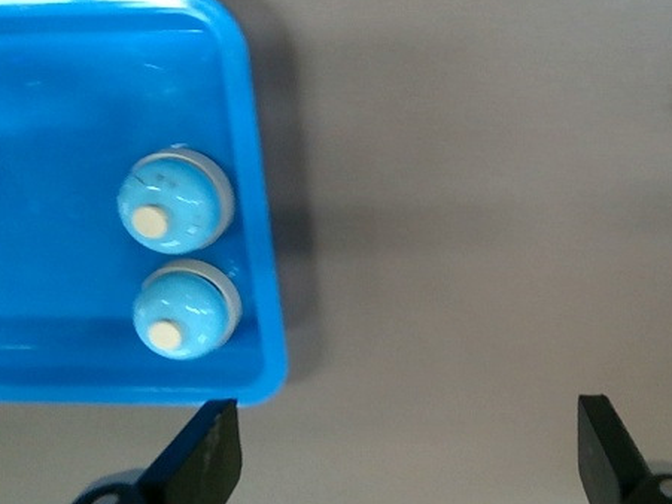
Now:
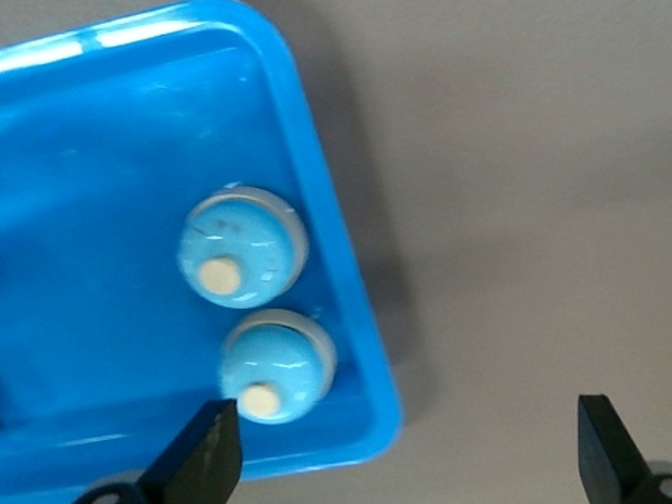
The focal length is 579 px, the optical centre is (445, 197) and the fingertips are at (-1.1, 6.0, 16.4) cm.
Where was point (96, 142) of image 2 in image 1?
[65, 84]
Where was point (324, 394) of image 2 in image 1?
[223, 341]
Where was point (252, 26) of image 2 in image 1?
[218, 18]
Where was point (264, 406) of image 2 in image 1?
[168, 341]
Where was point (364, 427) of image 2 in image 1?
[252, 376]
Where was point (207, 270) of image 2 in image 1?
[141, 215]
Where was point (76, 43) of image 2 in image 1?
out of view
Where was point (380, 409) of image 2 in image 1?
[269, 364]
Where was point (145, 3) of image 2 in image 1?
out of view
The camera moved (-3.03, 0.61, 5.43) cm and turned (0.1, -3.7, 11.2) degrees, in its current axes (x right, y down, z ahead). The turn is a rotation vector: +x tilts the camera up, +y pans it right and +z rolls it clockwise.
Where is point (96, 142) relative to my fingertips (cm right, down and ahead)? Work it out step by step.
Match in image 1: (65, 84)
Lens distortion: small, but the shift is too small to rely on once the turn is undone
Depth ≈ 30.4 cm
Right of the camera ≈ -18.6 cm
Down from the camera ≈ -2.9 cm
Offset = (right, down, depth) - fingertips = (-18.6, -2.9, 30.4) - (-1.1, 6.0, 16.4) = (-17.5, -8.9, 14.0) cm
Between the fingers? no
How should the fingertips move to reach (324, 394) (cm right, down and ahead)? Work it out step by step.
Match in image 1: (223, 341)
Lens distortion: small
With the camera's turn undone = (223, 341) rotated by (-0.1, 3.7, -11.2) degrees = (296, 375)
Shift in x = 296 - 324 = -28 px
Pixels from centre = 296 - 445 = -149 px
Depth = (focal length × move right - pixels from centre × move ahead) / shift = (579 × (-3.03) - (-149) × 5.43) / (-28) = (-1754.37 - (-809.07)) / (-28) = -945.3 / (-28) = 33.8 cm
Right of the camera = (x - centre x) × depth / focal length = (324 - 445) × 33.8 / 579 = -7.1 cm
Down from the camera = (y - centre y) × depth / focal length = (394 - 197) × 33.8 / 579 = 11.5 cm
Offset = (right, down, depth) - fingertips = (-7.1, 11.5, 33.8) - (-1.1, 6.0, 16.4) = (-6.0, 5.5, 17.4) cm
Between the fingers? no
